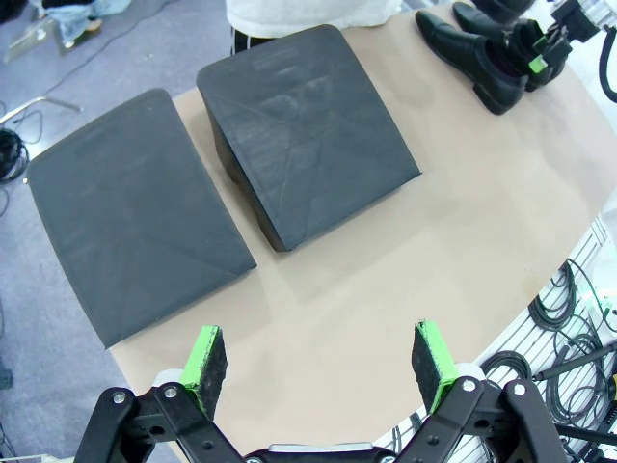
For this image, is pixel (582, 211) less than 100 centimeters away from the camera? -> Yep.
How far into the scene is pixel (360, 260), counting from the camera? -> Estimated at 47.6 centimeters.
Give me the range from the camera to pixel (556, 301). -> I'd estimate 65.4 centimeters.
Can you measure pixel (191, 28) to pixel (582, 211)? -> ~191.9 centimeters
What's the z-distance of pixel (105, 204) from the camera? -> The depth is 35.5 centimeters.
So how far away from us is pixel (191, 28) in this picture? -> Around 159.4 centimeters.
